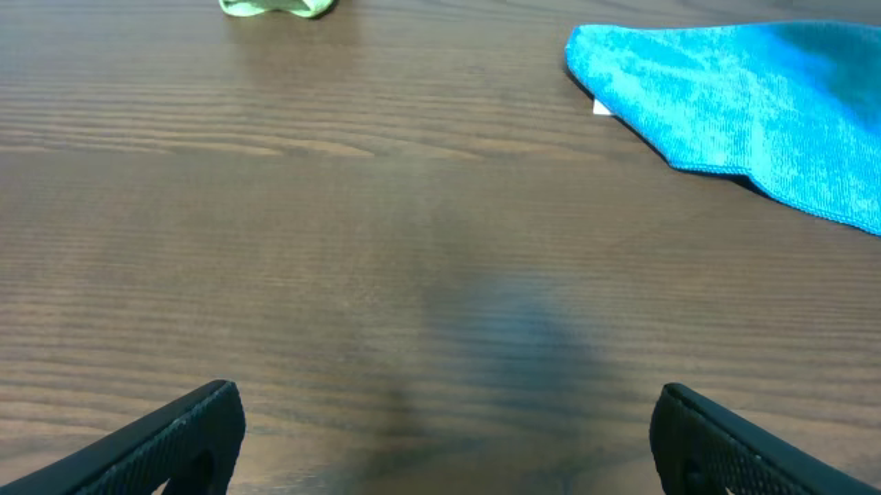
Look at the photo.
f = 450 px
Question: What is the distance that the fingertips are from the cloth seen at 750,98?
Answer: 0.364 m

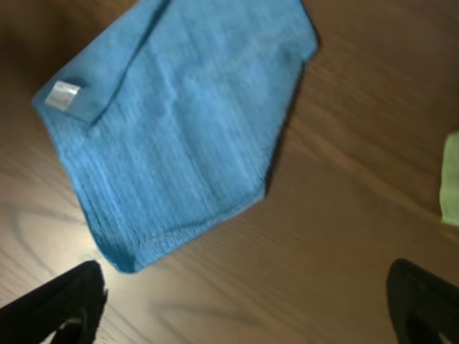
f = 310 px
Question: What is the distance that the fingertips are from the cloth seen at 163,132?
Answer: 0.263 m

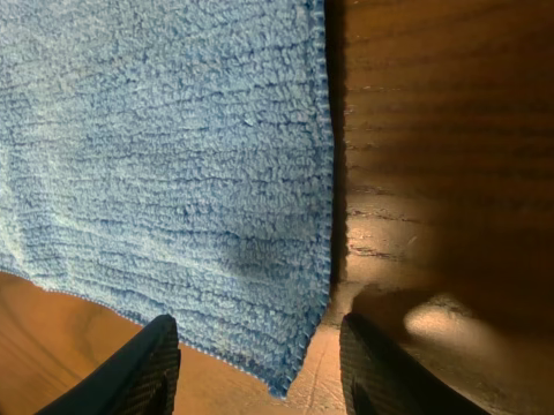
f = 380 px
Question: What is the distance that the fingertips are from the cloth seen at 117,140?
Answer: 0.077 m

